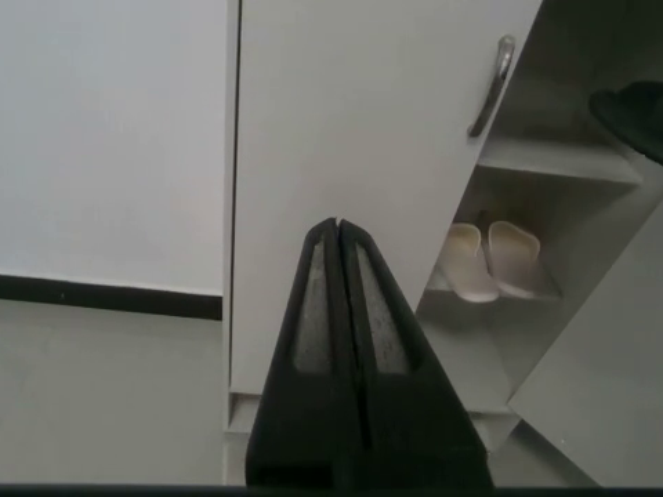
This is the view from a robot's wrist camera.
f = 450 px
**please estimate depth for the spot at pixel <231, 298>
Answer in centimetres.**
That's 51.3 centimetres.

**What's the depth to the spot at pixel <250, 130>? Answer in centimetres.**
38.4 centimetres, roughly.

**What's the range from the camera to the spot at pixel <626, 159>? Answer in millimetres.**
Its depth is about 545 millimetres.

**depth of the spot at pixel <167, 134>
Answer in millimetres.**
Close to 658 millimetres.

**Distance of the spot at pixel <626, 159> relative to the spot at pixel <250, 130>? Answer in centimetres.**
The distance is about 43.7 centimetres.

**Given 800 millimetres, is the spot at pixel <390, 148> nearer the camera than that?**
Yes.

